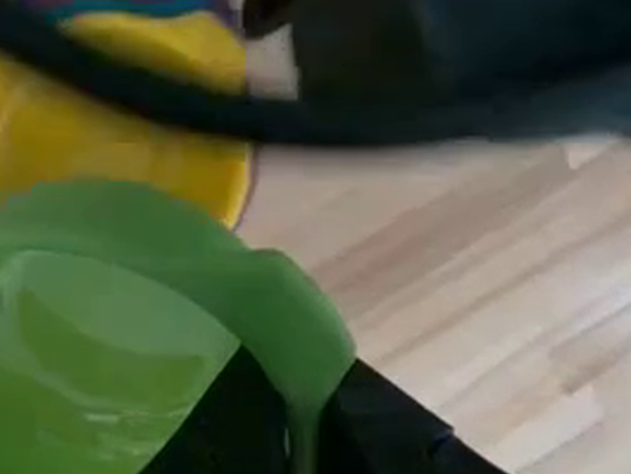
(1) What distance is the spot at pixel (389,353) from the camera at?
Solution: 29.8 cm
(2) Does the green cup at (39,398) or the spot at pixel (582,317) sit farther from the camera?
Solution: the spot at pixel (582,317)
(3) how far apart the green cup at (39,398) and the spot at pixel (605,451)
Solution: 31.1 cm
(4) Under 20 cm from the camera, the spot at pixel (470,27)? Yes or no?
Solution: yes
